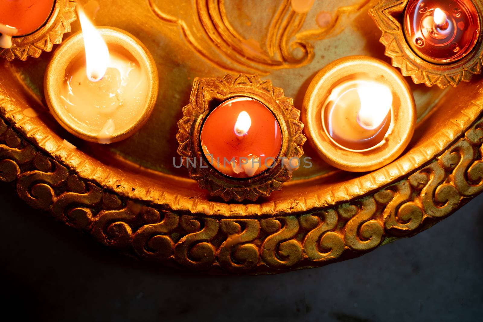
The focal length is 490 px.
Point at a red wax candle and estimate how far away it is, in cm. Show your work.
Pixel: (241, 138)
Edges: (201, 128), (280, 147)
Span in pixels = sqrt((280 - 201)^2 + (147 - 128)^2) = 81 px
Actual span ≈ 3.7 cm
Distance from the camera = focal length * actual span / span in pixels = 490 * 3.7 / 81 = 22.4 cm
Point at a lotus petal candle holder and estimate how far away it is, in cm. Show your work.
Pixel: (236, 169)
Edges: (193, 82), (281, 185)
Span in pixels = sqrt((281 - 193)^2 + (185 - 82)^2) = 135 px
Actual span ≈ 6.2 cm
Distance from the camera = focal length * actual span / span in pixels = 490 * 6.2 / 135 = 22.5 cm
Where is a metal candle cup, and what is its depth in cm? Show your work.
Pixel: (78, 54)
Edges: (46, 96), (155, 67)
Span in pixels = sqrt((155 - 46)^2 + (96 - 67)^2) = 113 px
Actual span ≈ 5.3 cm
Distance from the camera = focal length * actual span / span in pixels = 490 * 5.3 / 113 = 23.0 cm
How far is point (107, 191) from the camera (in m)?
0.22
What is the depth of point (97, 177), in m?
0.22
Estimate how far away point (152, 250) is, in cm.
22.6
